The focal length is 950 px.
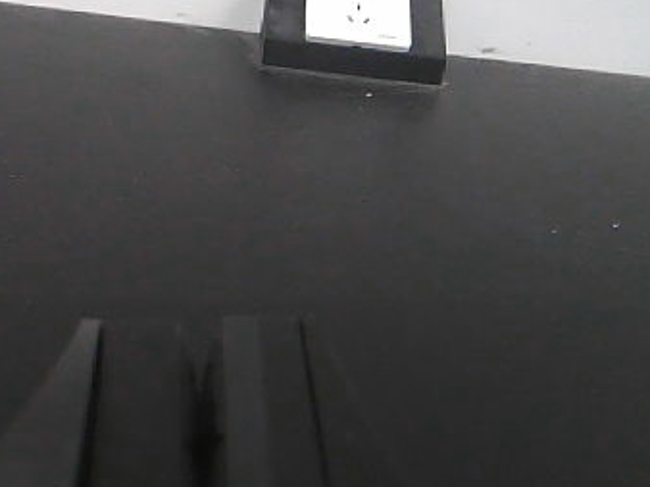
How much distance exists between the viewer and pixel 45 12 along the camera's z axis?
0.786 meters

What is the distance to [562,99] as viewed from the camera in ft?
2.599

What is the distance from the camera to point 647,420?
17.18 inches

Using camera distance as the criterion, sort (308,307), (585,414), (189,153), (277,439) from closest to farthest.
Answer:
1. (277,439)
2. (585,414)
3. (308,307)
4. (189,153)

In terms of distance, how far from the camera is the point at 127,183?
53.8cm

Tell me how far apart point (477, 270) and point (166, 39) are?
1.242ft

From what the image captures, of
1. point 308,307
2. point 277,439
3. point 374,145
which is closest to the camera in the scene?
point 277,439

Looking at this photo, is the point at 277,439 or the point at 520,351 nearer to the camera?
the point at 277,439

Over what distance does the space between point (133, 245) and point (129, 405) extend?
1.280 feet

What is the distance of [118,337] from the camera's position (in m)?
0.111

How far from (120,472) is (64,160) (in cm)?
48.5

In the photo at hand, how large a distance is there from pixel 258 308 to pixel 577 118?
396mm

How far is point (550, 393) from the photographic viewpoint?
0.439 metres

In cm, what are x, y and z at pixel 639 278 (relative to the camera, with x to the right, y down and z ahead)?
(16.8, 1.7, 54.7)

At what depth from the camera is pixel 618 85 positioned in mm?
846

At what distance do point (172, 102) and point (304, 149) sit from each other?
0.104 meters

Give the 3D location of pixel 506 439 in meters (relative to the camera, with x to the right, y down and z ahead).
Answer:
(0.071, 0.078, 0.406)

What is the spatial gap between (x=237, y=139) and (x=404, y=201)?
118 mm

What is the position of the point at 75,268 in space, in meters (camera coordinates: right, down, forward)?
(-0.120, 0.013, 0.454)

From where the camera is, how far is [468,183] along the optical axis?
0.620m

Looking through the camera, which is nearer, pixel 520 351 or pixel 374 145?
pixel 520 351

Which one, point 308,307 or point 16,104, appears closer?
point 308,307

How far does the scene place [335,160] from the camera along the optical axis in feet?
2.024
